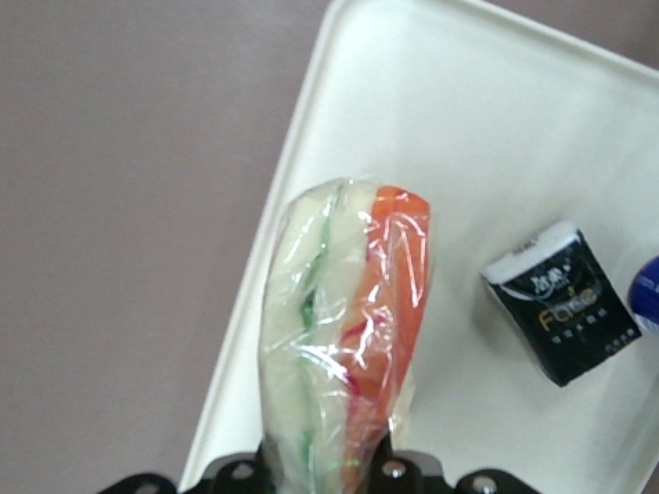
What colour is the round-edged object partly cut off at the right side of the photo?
It is mostly blue.

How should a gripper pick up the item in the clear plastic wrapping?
Grip gently across its narrower width, without crushing it.

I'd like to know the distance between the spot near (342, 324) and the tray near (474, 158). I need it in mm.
175

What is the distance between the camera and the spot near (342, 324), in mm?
131

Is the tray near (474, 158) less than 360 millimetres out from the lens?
Yes

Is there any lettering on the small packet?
Yes, there is.

